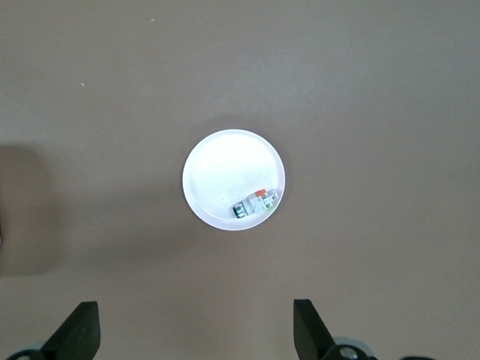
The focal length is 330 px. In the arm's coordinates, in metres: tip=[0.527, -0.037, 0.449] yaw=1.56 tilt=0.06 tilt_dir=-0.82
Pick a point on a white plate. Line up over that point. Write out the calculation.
White plate: pixel (216, 172)
Where the gripper would land: (220, 180)
Offset right in the image: about -0.006 m
Offset up in the image: about 0.014 m
Image right, in the arm's axes = (cos(yaw), sin(yaw)) = (cos(1.56), sin(1.56)) = (0.011, 1.000)
Image up, in the arm's axes = (-sin(yaw), cos(yaw)) = (-1.000, 0.011)
Move = offset right * image right + offset up * image up = -0.006 * (0.011, 1.000) + 0.014 * (-1.000, 0.011) = (-0.014, -0.006) m
Target = tip + move = (0.527, -0.037) + (-0.014, -0.006) = (0.513, -0.043) m
Length of the move = sqrt((-0.014)^2 + (-0.006)^2) = 0.015 m
Lined up before the move (within 0.02 m)? 0.015 < 0.02, so yes
